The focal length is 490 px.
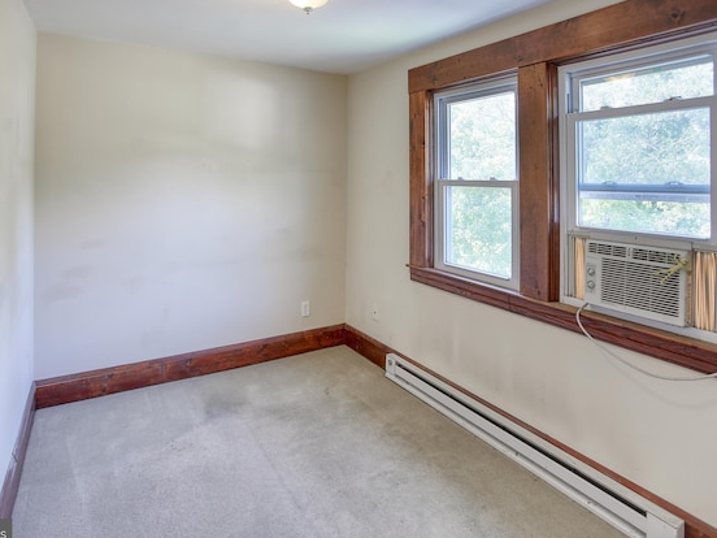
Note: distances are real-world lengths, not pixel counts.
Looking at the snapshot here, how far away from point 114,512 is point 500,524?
1697mm

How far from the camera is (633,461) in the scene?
7.16 ft

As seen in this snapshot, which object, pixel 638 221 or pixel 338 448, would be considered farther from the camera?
pixel 338 448

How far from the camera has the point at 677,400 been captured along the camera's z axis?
202 centimetres

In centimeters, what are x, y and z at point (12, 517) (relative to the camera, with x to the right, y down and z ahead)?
(-150, 108, 205)

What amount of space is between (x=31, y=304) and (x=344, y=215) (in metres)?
2.43

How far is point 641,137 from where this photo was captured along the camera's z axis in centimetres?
217

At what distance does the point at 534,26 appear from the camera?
2509 mm

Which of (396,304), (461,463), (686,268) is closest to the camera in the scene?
(686,268)

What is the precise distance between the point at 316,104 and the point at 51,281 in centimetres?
237

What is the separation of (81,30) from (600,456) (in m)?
3.66

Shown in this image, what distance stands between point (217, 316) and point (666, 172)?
2.98 metres

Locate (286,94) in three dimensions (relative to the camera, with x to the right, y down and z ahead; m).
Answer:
(-0.58, -1.39, 3.85)

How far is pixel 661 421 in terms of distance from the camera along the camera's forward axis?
2076mm

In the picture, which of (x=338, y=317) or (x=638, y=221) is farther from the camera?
(x=338, y=317)

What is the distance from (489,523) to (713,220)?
5.00 ft

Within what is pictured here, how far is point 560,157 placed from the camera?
8.08 ft

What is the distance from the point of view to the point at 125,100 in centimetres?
318

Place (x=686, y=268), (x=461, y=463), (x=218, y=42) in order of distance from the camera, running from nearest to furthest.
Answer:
(x=686, y=268) → (x=461, y=463) → (x=218, y=42)

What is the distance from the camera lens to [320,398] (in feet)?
10.8

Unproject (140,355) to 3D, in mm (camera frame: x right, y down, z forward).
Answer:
(-1558, 618, 3411)

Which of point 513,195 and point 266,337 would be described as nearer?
point 513,195

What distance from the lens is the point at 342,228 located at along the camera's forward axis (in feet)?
14.0
